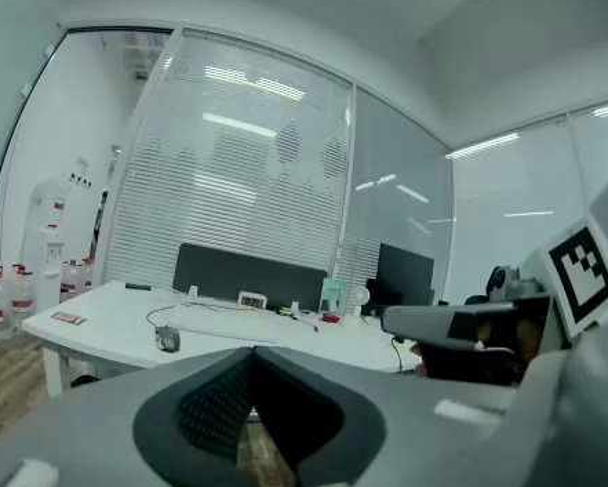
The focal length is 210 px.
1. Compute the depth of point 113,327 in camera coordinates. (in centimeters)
Point 113,327 sits about 38.1 centimeters away.
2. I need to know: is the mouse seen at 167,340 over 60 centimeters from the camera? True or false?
false
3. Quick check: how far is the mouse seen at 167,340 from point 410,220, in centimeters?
My estimate is 170.6 centimeters.
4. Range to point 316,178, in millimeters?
I'd say 1244 millimeters.
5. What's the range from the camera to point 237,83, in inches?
Approximately 40.9 inches.
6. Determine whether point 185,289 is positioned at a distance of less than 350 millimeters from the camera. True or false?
false
